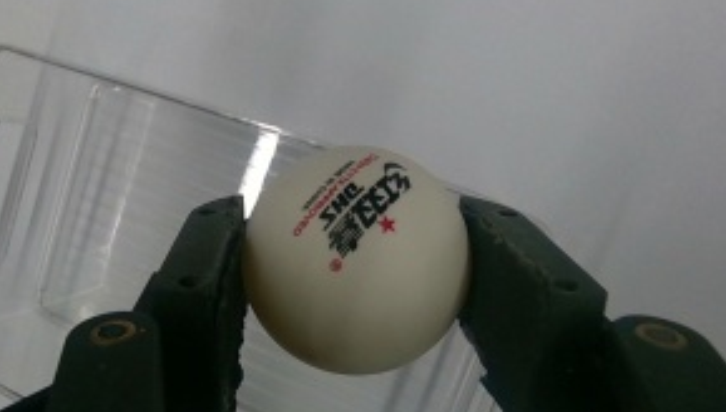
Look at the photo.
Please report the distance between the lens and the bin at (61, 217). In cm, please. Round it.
Roughly 32 centimeters.
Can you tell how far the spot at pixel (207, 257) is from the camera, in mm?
73 millimeters.
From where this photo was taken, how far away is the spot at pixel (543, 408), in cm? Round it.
7 centimeters from the camera.
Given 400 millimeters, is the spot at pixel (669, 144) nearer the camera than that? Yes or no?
yes
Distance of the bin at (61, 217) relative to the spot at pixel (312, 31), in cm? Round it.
I'd say 19 centimeters.
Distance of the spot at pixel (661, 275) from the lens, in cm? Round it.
Approximately 27 centimeters.
